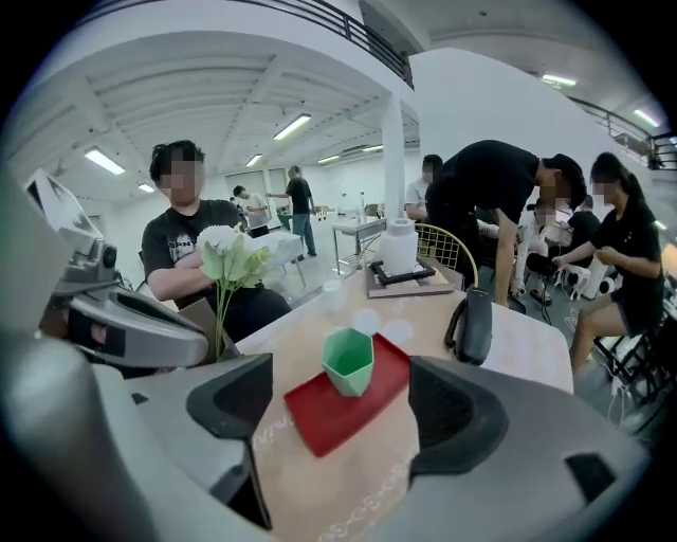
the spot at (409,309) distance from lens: 13.7 in
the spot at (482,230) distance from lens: 43.1 in
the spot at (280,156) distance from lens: 142.9 in
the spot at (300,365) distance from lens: 10.1 in
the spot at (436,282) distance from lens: 14.6 in
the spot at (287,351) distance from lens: 11.2 in
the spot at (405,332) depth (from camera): 11.5 in
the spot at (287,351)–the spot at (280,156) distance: 195.8 in
